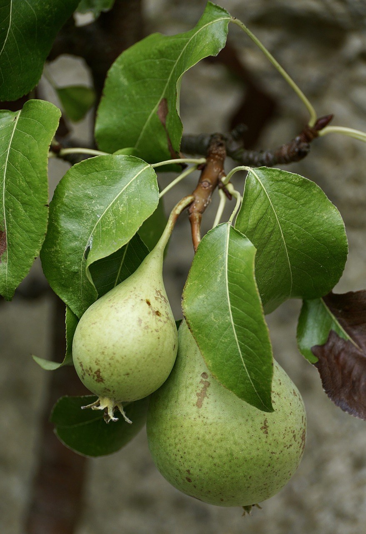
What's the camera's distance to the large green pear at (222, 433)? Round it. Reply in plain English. Somewhere near 27 cm.
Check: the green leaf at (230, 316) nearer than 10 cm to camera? nope
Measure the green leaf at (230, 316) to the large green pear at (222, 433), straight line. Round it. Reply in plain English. Close to 4 cm.
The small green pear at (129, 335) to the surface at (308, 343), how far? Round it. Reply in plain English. Best guess: 11 cm.
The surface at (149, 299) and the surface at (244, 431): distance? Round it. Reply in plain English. Estimated: 6 cm.
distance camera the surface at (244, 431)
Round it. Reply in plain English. That's 27 cm.
